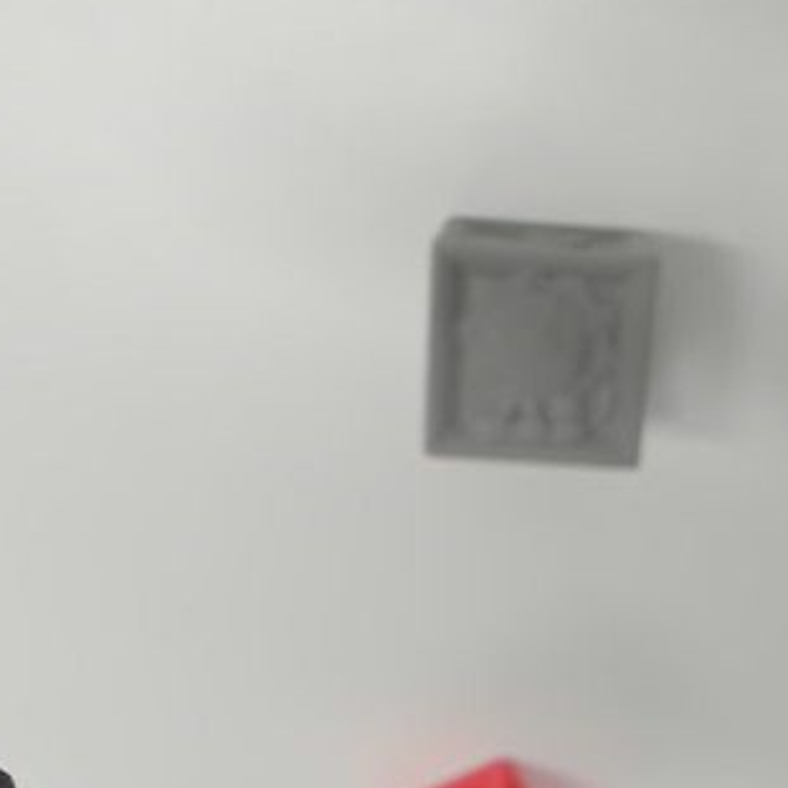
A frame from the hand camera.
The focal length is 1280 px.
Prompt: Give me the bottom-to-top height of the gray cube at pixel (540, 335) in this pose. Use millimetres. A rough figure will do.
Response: 54

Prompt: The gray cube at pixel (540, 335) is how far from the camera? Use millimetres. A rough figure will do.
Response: 311

